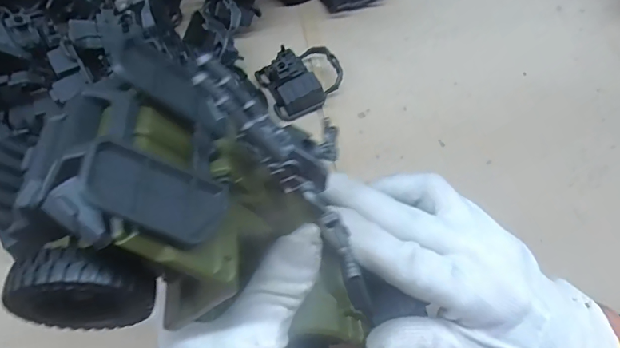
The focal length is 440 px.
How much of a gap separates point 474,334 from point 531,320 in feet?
0.08

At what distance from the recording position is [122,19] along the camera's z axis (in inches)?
16.07

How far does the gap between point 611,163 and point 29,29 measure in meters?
0.54

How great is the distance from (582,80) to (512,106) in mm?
88

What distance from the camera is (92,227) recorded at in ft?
0.40

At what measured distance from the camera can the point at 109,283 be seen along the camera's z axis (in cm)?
13.4

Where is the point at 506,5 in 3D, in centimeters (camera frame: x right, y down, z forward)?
(22.3, -19.1, 50.5)

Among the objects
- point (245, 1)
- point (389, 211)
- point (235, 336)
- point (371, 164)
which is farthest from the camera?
point (245, 1)

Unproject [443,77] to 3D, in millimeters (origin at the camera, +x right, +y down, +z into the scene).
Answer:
(135, -99, 451)

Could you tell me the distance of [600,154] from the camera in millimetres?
408

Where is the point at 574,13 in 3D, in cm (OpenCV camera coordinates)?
(29.8, -18.2, 50.2)

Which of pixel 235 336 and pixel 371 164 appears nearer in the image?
pixel 235 336

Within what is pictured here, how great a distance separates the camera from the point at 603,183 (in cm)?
39.1

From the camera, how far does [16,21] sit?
1.305 feet

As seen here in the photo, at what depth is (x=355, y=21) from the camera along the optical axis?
1.597 feet

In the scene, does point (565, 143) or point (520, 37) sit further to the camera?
point (520, 37)

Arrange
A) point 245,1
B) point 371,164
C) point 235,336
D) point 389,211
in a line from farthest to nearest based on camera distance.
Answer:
1. point 245,1
2. point 371,164
3. point 389,211
4. point 235,336

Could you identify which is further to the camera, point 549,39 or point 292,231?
point 549,39

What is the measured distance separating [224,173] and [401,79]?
13.34 inches

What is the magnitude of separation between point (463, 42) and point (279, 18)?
0.20 meters

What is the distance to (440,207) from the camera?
227mm

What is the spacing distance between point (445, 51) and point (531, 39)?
9.6 centimetres

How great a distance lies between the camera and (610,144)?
413mm
